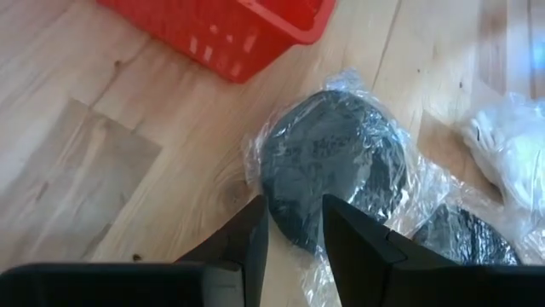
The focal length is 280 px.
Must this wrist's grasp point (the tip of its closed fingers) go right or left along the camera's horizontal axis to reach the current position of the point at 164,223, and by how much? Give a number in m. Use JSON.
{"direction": "left", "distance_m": 0.054}

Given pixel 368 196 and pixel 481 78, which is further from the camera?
pixel 481 78

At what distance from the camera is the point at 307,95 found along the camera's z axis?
157mm

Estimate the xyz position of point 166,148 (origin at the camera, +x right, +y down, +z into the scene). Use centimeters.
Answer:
(-4.6, -0.3, 11.8)

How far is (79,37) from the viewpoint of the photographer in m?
0.12

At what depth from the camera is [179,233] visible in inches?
4.34

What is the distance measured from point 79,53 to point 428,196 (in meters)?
0.20

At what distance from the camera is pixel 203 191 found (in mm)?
119

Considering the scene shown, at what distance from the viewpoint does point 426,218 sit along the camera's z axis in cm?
16.4

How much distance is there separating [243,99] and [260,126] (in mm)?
16

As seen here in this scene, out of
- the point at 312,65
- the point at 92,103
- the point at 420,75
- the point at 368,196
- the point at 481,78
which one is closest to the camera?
the point at 92,103

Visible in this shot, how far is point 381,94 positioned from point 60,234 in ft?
0.60

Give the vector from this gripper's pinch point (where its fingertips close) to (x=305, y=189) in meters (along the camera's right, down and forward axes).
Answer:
(0.004, -0.003, 0.020)

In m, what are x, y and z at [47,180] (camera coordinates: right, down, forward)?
(-0.082, 0.009, 0.098)

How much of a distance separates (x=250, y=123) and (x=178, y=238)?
0.06m

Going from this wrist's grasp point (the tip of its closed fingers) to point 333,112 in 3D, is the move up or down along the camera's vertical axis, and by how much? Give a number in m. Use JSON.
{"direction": "up", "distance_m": 0.042}

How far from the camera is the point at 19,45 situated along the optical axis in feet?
0.35

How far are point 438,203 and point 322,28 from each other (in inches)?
5.42

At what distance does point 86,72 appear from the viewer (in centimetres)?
11.4

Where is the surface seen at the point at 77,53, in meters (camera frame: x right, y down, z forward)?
(-0.083, -0.043, 0.115)

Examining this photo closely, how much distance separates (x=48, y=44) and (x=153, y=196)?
76 mm

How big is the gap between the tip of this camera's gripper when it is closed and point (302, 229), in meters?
0.02

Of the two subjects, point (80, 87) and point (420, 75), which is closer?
point (80, 87)

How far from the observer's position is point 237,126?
0.439 ft

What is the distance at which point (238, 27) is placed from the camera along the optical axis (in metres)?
0.10

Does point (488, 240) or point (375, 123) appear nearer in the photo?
point (375, 123)

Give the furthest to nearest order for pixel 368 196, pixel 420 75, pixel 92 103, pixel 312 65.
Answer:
pixel 420 75, pixel 312 65, pixel 368 196, pixel 92 103
